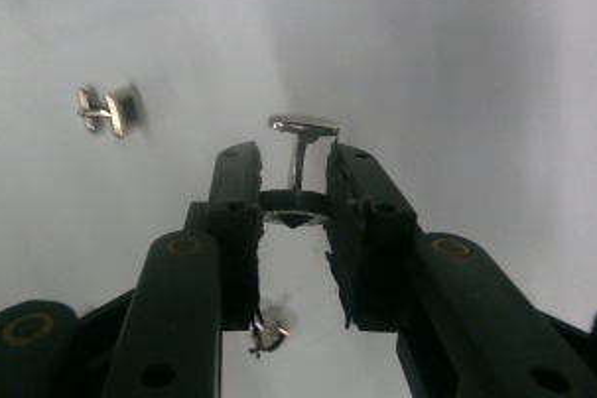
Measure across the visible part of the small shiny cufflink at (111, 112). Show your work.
Actual span ≈ 2.2 cm
Edges: (79, 112), (138, 112)
Apparent span = 138 - 79 = 59 px
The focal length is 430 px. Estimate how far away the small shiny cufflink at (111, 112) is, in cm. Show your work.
Distance from the camera = focal length × actual span / apparent span = 430 × 2.2 / 59 = 16.0 cm
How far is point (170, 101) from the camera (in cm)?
16.4
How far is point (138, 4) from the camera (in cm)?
15.1
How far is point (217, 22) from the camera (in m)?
0.15
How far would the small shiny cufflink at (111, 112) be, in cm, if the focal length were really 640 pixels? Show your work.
Distance from the camera = focal length × actual span / apparent span = 640 × 2.2 / 59 = 23.9 cm
